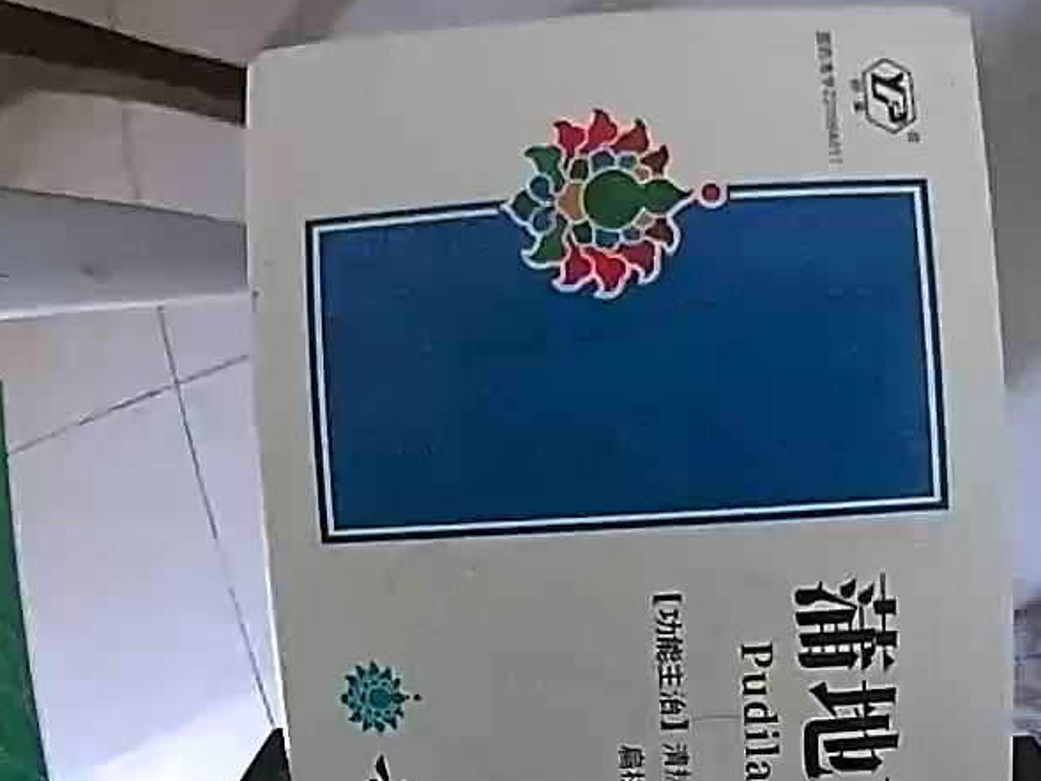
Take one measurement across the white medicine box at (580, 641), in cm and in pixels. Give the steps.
True size ≈ 7.5 cm
Edges: (276, 654), (1009, 624)
Size in the image = √((1009 - 276)² + (654 - 624)²) = 734 px
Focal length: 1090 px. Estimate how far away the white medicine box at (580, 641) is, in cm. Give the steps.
Distance = focal length · true size / size in the image = 1090 · 7.5 / 734 = 11.1 cm
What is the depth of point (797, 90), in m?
0.106
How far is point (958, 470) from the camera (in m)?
0.106
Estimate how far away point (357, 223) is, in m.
0.107
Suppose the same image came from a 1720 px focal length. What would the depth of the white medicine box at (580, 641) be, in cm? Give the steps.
Distance = focal length · true size / size in the image = 1720 · 7.5 / 734 = 17.6 cm
